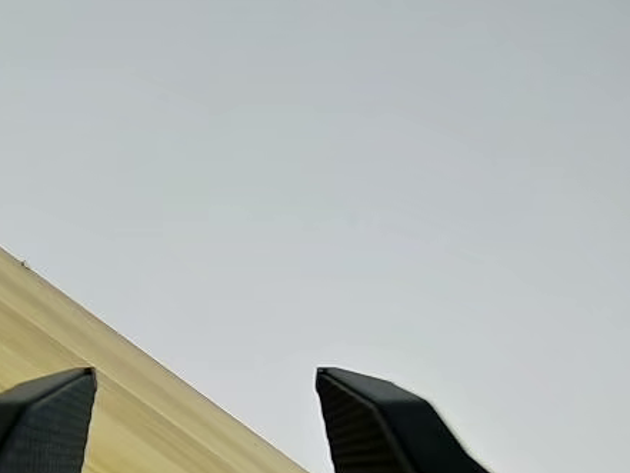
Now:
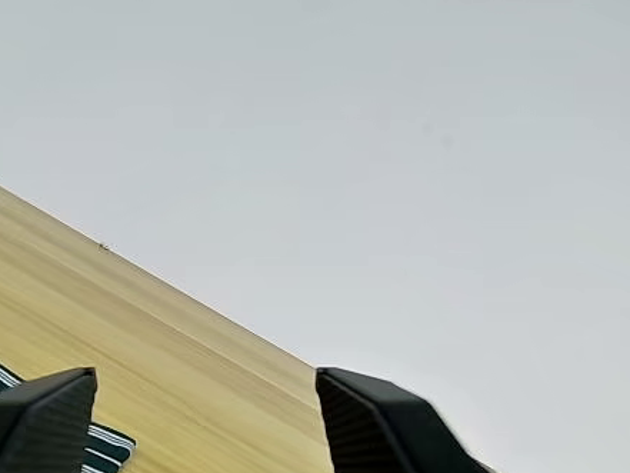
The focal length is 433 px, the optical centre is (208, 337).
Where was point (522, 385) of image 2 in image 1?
hidden
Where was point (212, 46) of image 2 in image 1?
[148, 95]
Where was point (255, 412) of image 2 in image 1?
[141, 449]
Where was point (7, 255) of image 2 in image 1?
out of view
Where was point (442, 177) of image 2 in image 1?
[340, 249]
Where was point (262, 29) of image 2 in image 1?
[195, 89]
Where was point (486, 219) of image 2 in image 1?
[373, 290]
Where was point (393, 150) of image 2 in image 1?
[301, 218]
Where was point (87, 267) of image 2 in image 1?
out of view
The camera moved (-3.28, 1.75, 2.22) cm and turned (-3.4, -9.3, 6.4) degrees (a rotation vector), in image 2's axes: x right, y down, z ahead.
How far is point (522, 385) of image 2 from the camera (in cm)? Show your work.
In image 1: hidden, so can't triangulate
Estimated depth: about 67.5 cm
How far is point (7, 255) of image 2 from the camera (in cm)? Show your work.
In image 1: out of view, so can't triangulate
Estimated depth: about 50.2 cm
